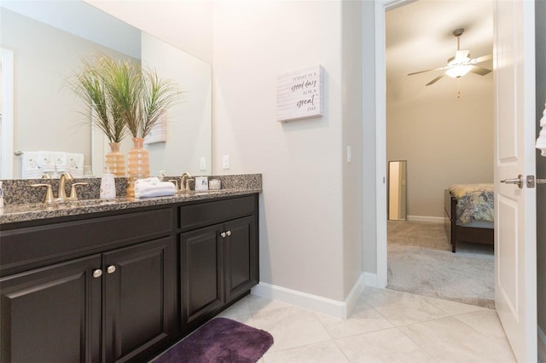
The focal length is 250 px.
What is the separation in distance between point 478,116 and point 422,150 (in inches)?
41.7

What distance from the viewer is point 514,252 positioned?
1308 millimetres

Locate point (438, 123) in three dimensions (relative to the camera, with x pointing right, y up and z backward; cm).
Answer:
(332, 116, -506)

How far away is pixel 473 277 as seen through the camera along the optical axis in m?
2.35

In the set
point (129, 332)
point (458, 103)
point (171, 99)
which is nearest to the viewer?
point (129, 332)

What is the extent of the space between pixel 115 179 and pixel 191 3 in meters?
1.60

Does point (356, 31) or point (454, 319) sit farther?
point (356, 31)

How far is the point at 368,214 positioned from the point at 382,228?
0.16 metres

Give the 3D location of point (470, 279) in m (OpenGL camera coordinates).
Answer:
(1.81, -0.90, -2.31)

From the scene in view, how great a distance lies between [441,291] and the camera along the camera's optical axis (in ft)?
6.76

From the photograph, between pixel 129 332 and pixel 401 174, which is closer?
pixel 129 332

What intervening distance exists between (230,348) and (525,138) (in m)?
1.81

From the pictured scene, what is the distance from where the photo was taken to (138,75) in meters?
1.76

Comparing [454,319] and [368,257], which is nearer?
[454,319]

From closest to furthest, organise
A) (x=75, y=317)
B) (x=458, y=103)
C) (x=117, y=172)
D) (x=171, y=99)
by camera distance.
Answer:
1. (x=75, y=317)
2. (x=117, y=172)
3. (x=171, y=99)
4. (x=458, y=103)

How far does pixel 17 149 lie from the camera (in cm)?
122

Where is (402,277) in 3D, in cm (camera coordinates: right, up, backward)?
(121, -90, -236)

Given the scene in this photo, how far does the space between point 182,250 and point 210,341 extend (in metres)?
0.56

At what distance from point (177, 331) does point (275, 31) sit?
213 cm

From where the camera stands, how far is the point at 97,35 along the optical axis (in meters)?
1.54

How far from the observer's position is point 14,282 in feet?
2.69

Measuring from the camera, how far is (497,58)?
5.35 feet

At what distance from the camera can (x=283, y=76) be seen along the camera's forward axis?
1.87 meters
